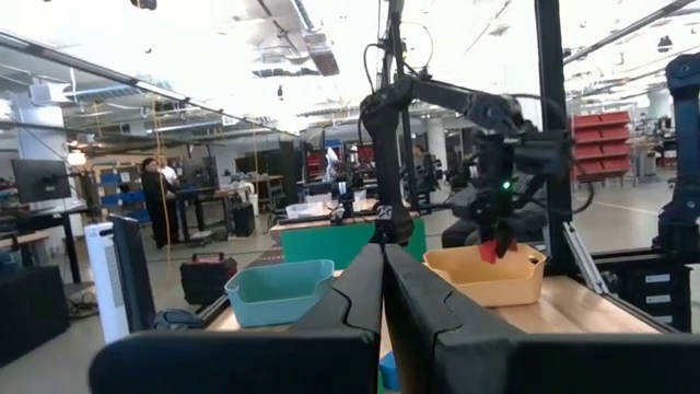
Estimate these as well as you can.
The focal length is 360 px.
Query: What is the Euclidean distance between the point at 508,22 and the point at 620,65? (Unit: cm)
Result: Looks like 139.4 centimetres.
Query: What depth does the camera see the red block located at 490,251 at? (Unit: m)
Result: About 0.645 metres.
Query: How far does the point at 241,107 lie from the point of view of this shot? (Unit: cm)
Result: Estimated at 493.8 centimetres.
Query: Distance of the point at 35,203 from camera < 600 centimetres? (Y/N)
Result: Y
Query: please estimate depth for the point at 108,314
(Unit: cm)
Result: It's 239.9 centimetres away.
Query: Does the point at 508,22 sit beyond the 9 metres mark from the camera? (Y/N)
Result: N
